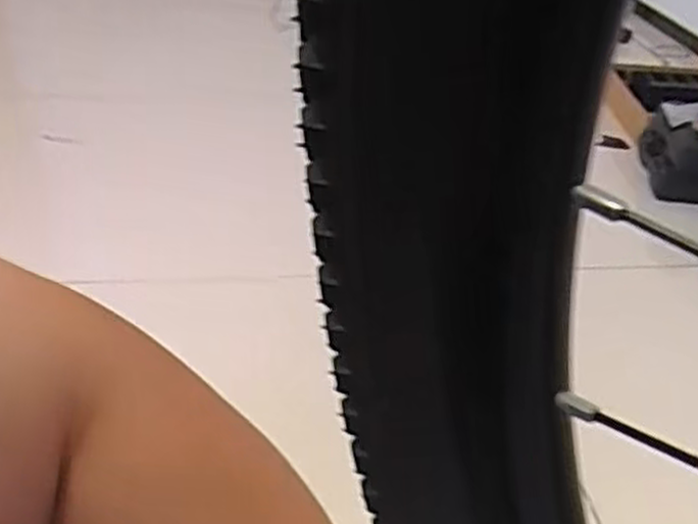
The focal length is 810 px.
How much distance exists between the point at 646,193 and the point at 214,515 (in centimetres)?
131.2

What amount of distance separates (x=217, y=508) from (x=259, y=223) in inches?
63.75

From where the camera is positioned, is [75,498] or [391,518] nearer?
[391,518]

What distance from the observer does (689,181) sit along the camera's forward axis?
4.517 ft

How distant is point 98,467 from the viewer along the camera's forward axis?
26.3cm

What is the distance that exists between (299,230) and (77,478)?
1.40 metres

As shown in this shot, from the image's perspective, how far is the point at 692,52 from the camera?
1999 millimetres

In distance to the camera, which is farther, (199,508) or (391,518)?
(199,508)

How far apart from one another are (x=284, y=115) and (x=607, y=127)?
66.5cm

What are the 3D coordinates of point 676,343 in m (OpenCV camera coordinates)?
(0.439, 0.109, 1.045)

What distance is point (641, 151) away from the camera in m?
1.49

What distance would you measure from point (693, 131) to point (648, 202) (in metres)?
0.14

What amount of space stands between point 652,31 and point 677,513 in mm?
1481

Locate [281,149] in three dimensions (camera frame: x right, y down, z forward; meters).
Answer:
(-0.139, -0.235, 1.764)

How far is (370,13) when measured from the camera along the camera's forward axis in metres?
0.15

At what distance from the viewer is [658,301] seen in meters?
1.07

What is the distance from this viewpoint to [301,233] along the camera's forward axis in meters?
1.69

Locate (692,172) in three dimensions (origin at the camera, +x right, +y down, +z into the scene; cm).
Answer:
(59.5, -15.5, 137.0)

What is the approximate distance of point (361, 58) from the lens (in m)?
0.16

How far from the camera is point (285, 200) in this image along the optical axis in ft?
5.89
